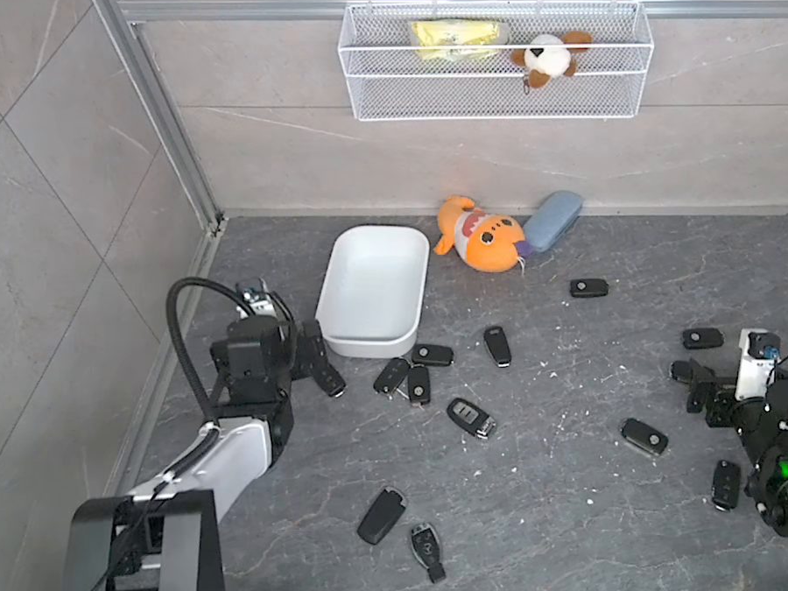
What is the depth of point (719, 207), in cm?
128.0
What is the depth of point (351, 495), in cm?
88.9
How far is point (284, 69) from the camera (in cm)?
103.0
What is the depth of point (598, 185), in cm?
124.4
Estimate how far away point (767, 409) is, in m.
0.728
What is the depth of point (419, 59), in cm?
91.0
